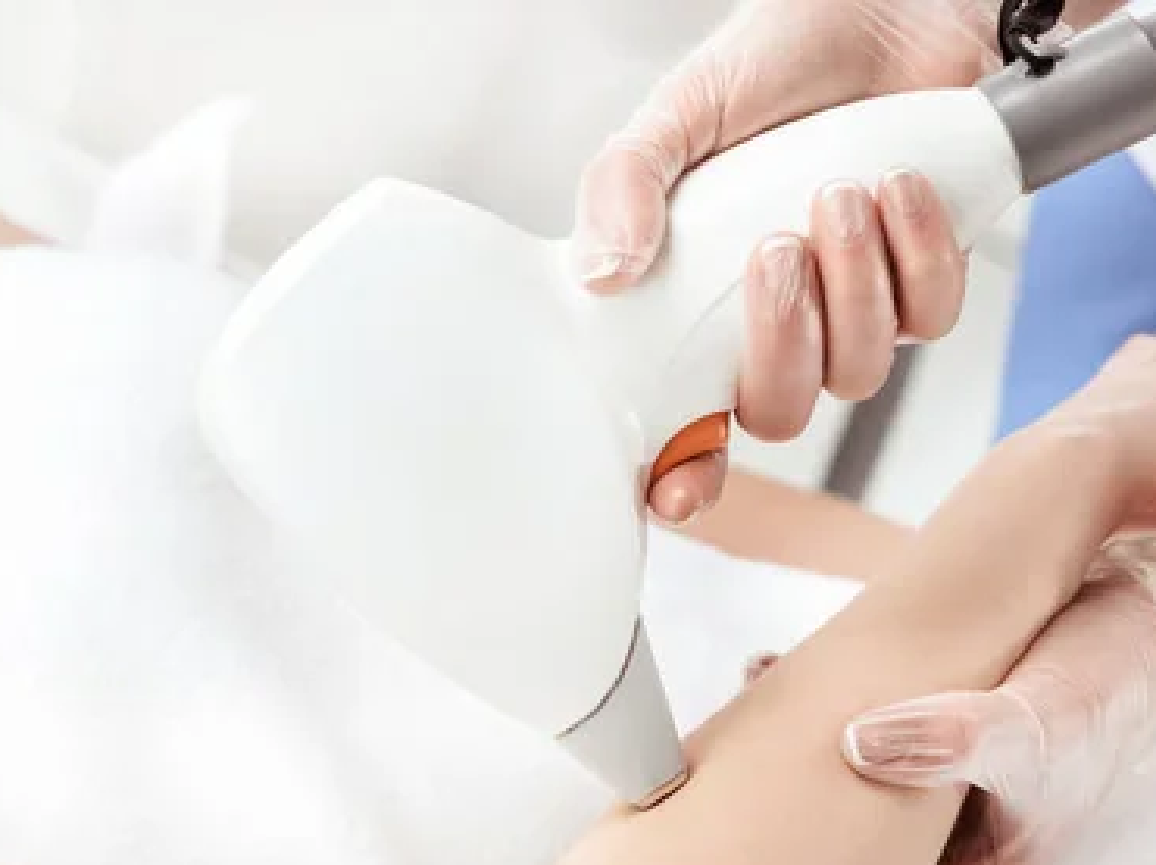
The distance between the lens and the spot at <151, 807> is eighty-seven centimetres.
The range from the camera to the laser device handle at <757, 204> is seventy-six centimetres.
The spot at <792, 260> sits seventy-six centimetres from the camera.
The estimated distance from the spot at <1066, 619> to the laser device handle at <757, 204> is twenty centimetres.
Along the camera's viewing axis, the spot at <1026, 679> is eighty-six centimetres out.
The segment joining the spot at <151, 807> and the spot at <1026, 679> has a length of twenty-eight centimetres.
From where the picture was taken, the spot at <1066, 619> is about ninety centimetres away.
